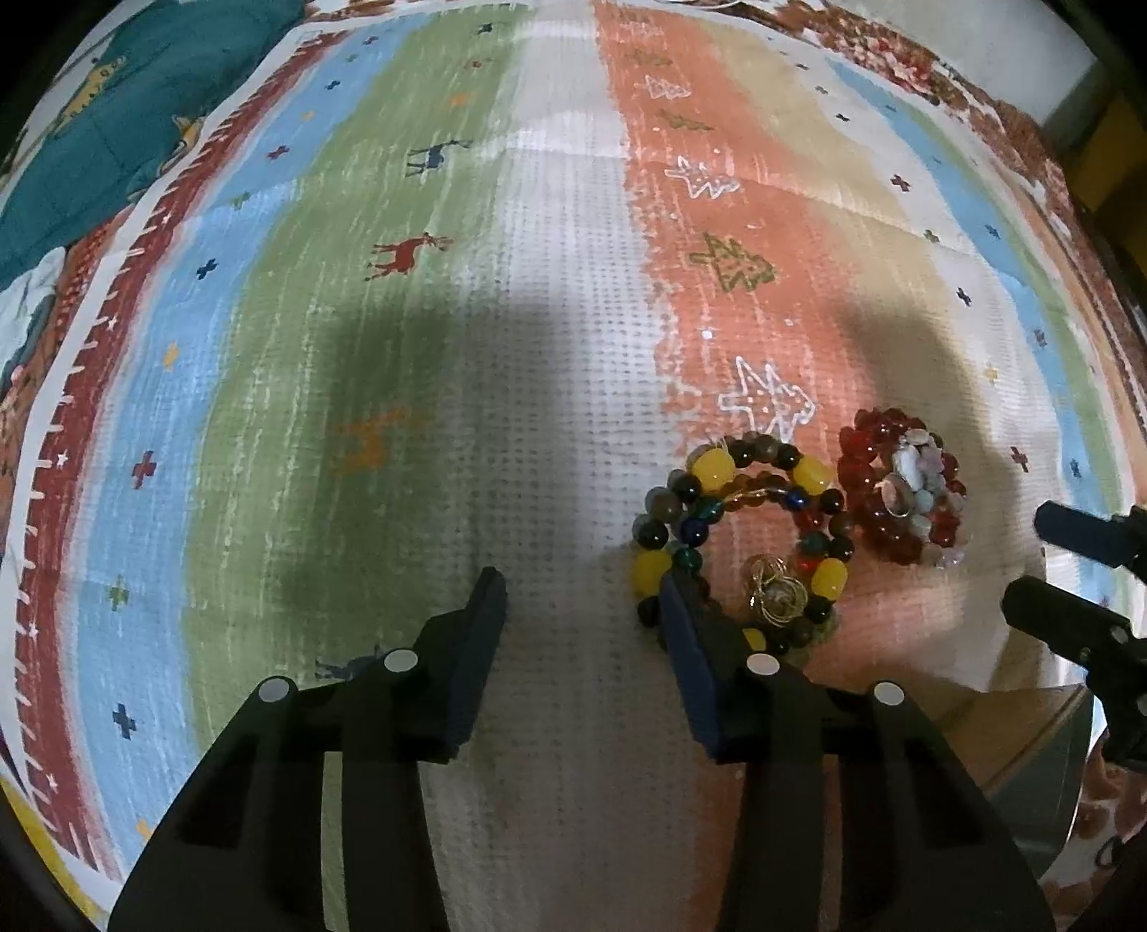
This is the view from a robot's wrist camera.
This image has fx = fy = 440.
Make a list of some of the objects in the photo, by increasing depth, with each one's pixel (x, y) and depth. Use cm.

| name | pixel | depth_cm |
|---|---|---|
| gold wire ring | [776, 596] | 13.2 |
| red bead bracelet | [897, 476] | 15.0 |

